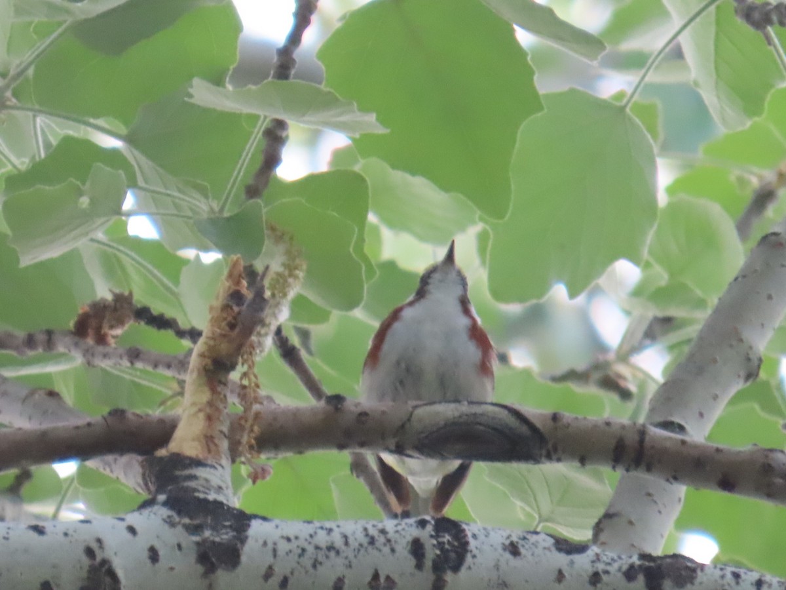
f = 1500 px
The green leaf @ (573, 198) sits 54.0 centimetres from the camera.
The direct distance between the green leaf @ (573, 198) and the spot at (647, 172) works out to 2.8 centimetres.
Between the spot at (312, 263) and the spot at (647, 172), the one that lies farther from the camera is the spot at (647, 172).
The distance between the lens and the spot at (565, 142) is 53.9 centimetres.
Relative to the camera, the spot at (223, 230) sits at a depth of 41.7 centimetres.
